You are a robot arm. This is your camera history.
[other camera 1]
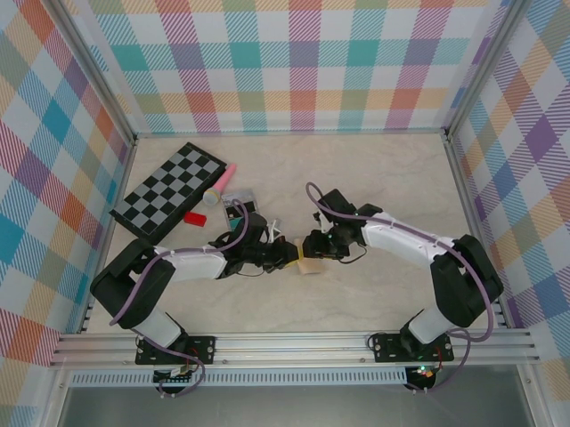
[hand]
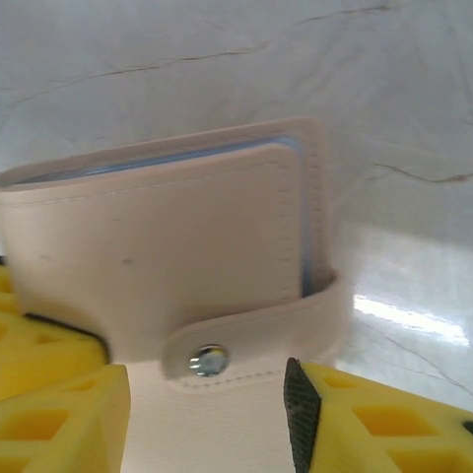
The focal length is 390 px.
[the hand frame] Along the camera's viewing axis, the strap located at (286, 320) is 9.7 centimeters out.
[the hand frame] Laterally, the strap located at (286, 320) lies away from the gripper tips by 1.9 centimeters right.
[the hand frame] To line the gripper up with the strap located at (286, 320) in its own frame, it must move 1.1 centimeters up.
